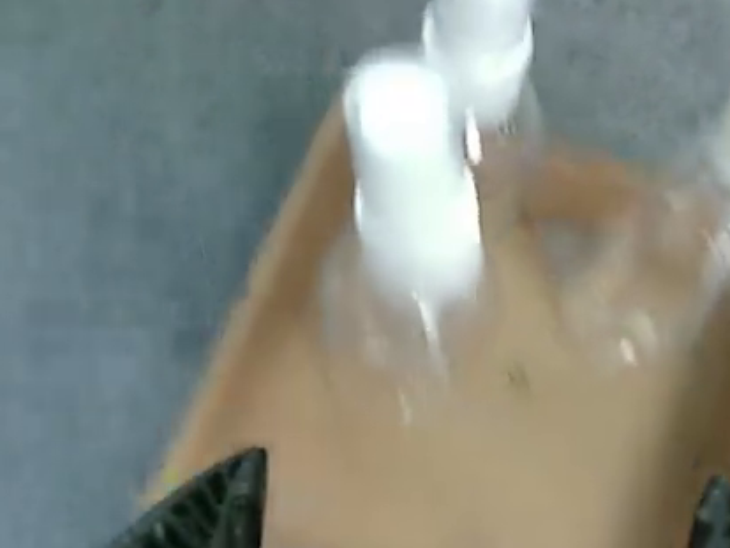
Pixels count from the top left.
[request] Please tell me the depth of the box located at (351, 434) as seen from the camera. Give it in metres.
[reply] 0.246 meters
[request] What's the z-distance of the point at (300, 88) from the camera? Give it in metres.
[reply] 0.294 meters
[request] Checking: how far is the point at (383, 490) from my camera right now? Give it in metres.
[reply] 0.240 meters
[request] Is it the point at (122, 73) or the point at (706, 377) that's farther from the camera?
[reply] The point at (122, 73)
